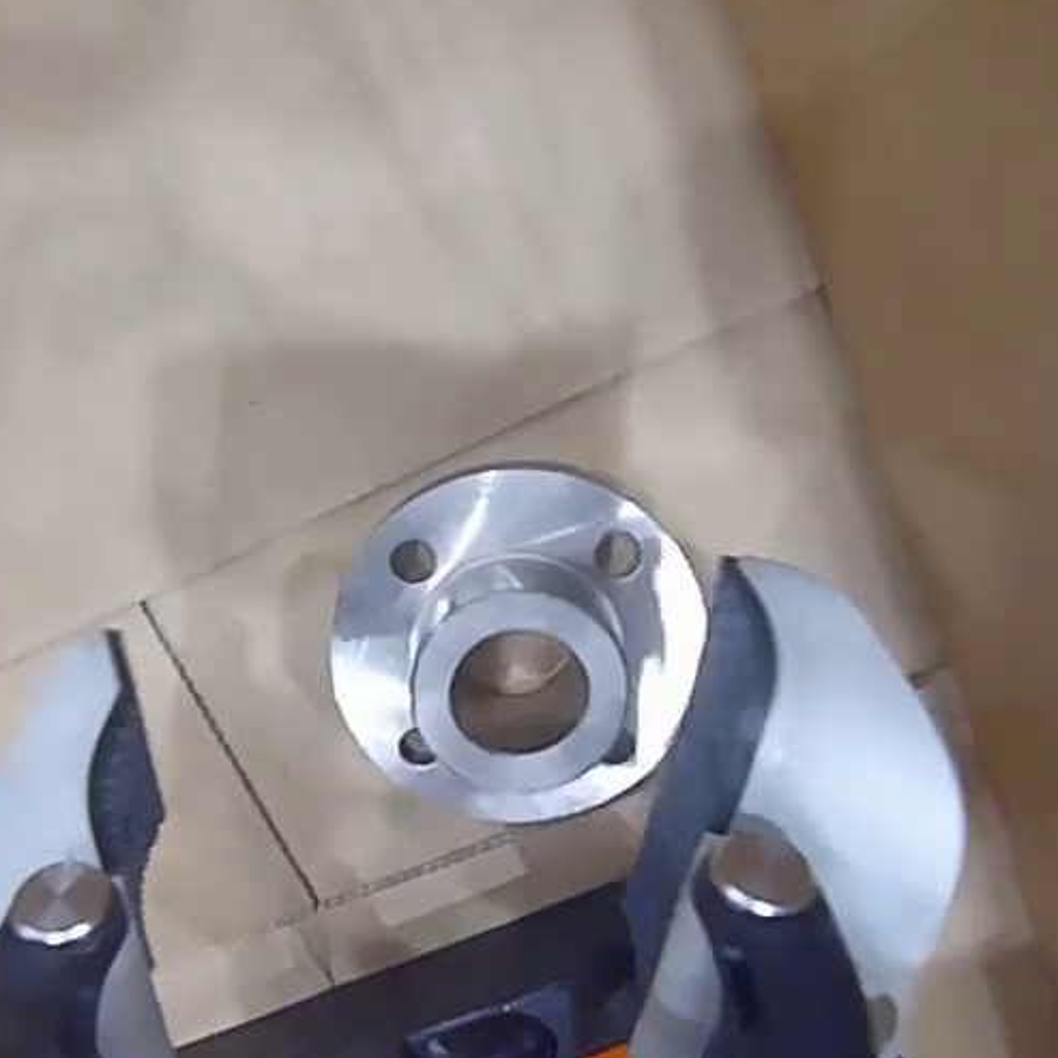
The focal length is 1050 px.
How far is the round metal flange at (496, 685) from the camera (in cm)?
16.2
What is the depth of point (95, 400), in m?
0.162
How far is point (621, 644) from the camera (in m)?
0.155
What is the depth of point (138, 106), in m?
0.149
